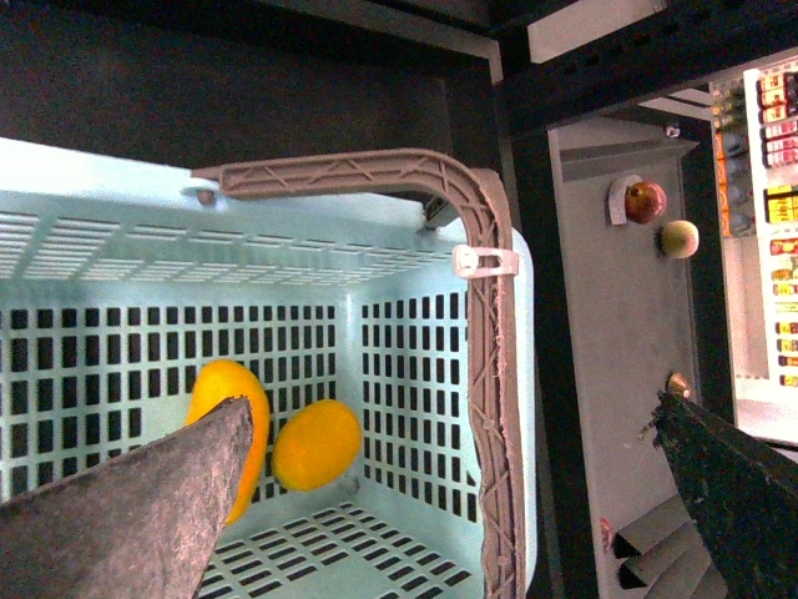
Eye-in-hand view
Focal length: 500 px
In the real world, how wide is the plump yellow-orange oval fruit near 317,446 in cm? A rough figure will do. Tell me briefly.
Roughly 9 cm.

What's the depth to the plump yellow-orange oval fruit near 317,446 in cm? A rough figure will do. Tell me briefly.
It's about 45 cm away.

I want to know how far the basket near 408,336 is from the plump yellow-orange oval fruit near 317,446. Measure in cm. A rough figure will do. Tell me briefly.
Close to 13 cm.

